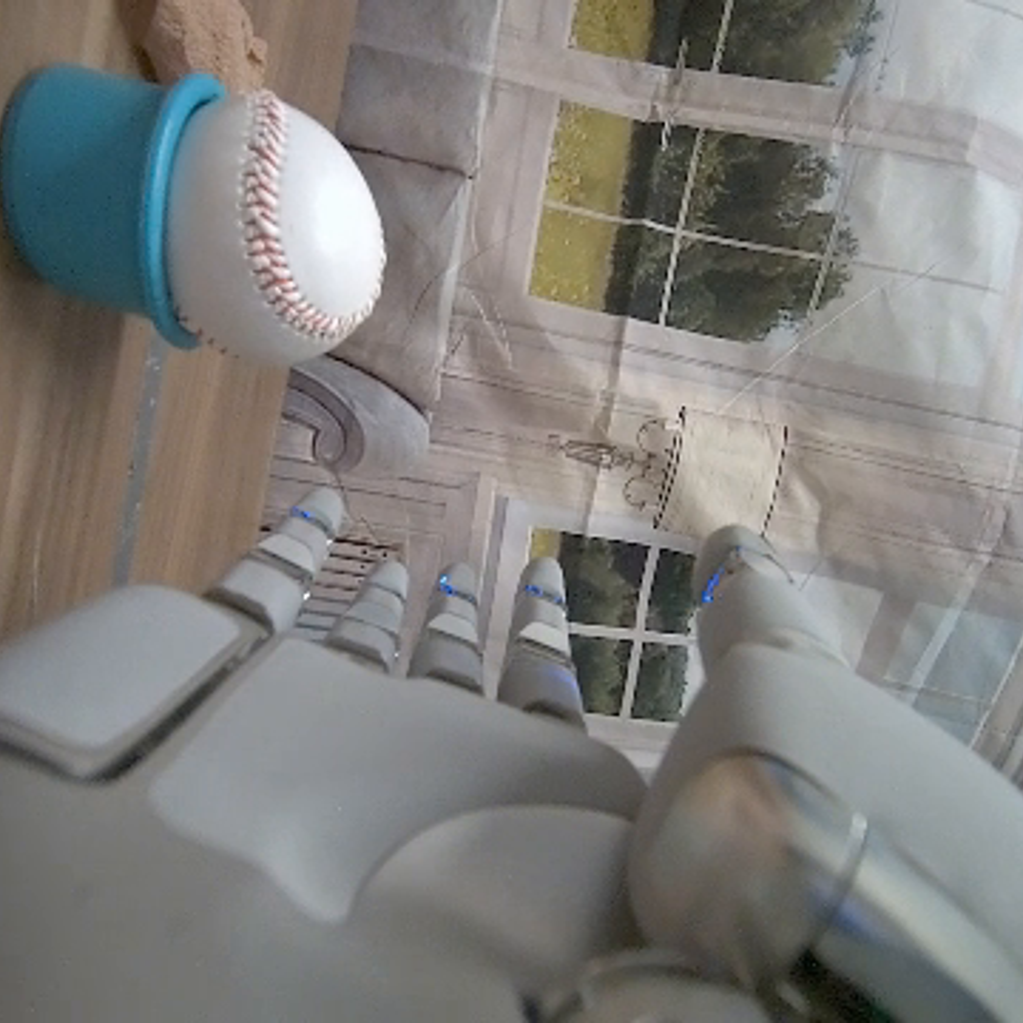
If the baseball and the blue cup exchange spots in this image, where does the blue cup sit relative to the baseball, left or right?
right
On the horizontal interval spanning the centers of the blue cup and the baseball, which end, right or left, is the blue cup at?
left
